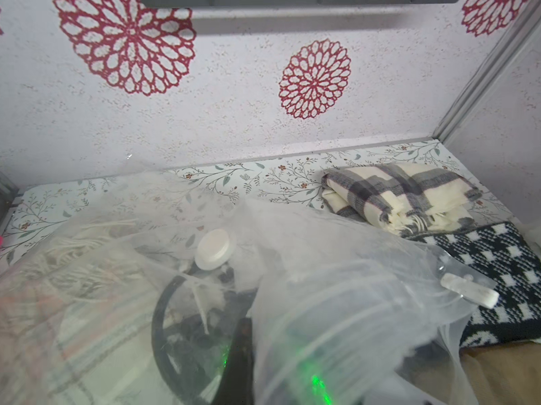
| the spot at pixel 307,200 camera depth (centimeters) | 52.0 |
| the spot at pixel 412,150 camera depth (centimeters) | 65.9 |
| the spot at pixel 271,105 camera depth (centimeters) | 53.1 |
| the spot at pixel 94,217 camera depth (centimeters) | 45.1 |
